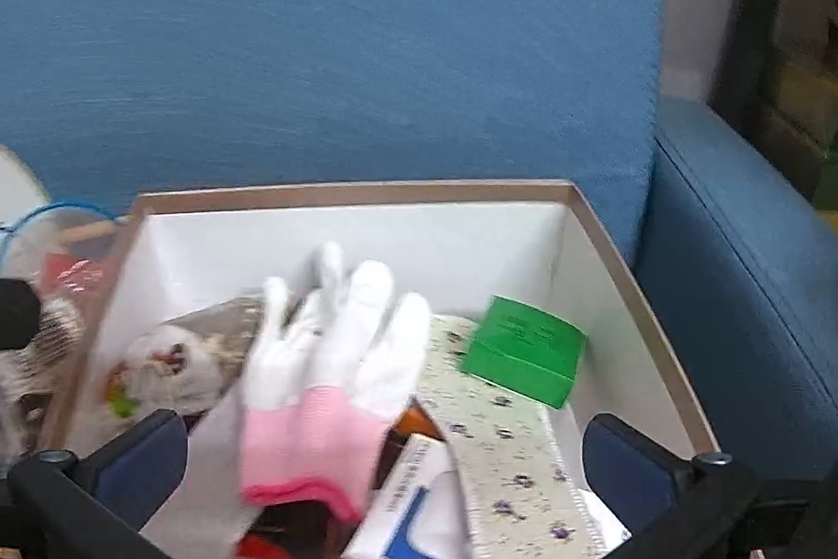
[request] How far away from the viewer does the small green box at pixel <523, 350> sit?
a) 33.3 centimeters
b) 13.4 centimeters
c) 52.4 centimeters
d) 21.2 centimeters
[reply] a
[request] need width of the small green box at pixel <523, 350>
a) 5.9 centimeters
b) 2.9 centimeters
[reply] a
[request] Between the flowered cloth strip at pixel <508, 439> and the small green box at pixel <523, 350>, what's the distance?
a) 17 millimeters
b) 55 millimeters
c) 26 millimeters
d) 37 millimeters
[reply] b
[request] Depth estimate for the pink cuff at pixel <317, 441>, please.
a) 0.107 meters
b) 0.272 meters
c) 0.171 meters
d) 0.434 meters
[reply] b
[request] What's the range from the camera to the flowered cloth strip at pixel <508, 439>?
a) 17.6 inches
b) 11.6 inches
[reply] b
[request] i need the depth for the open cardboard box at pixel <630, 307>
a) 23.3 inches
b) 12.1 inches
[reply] b
